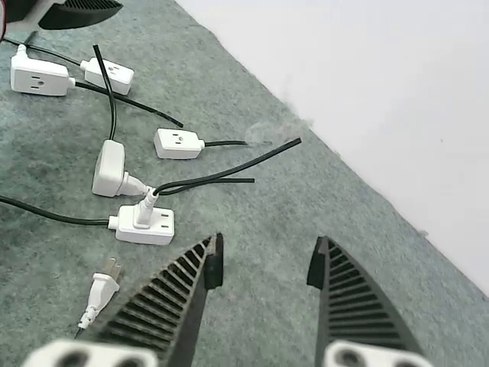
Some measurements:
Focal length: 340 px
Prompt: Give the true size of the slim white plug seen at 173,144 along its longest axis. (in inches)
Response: 2.3 in

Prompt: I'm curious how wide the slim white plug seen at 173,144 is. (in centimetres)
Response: 3.3 cm

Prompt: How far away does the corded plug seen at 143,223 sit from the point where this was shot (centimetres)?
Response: 30.4 cm

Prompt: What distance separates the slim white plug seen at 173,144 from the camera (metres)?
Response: 0.381 m

